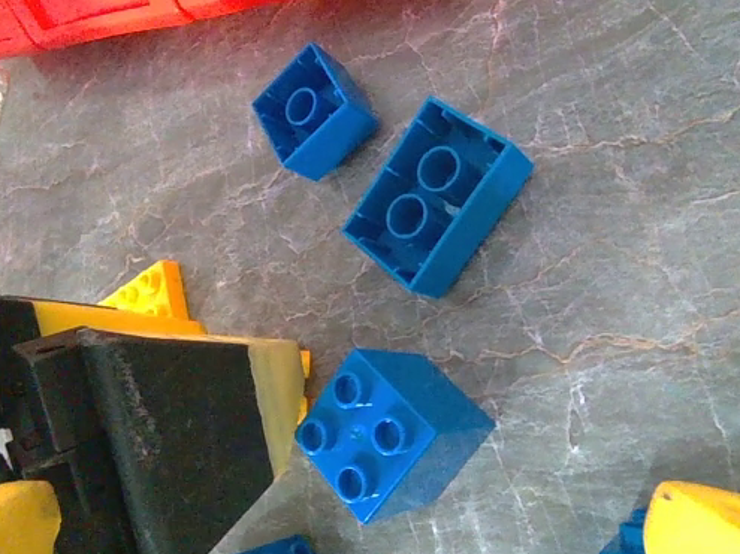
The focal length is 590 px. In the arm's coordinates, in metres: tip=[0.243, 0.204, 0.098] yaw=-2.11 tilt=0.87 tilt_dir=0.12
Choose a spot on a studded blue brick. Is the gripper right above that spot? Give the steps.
Studded blue brick: pixel (390, 435)
Spot straight below the gripper: (533, 466)
Offset right in the picture ~ -0.021 m
Offset up in the picture ~ 0.010 m
Picture right, in the arm's axes = (cos(yaw), sin(yaw)) = (cos(-2.11), sin(-2.11)) = (-0.513, -0.858)
Picture up, in the arm's axes = (-sin(yaw), cos(yaw)) = (0.858, -0.513)
Move = offset right * picture right + offset up * picture up = -0.021 * (-0.513, -0.858) + 0.010 * (0.858, -0.513) = (0.019, 0.013) m
New position = tip + move = (0.243, 0.204) + (0.019, 0.013) = (0.262, 0.217) m
Distance to move = sqrt(0.019**2 + 0.013**2) = 0.023 m
Lined up (within 0.02 m)? 0.023 >= 0.02, so no
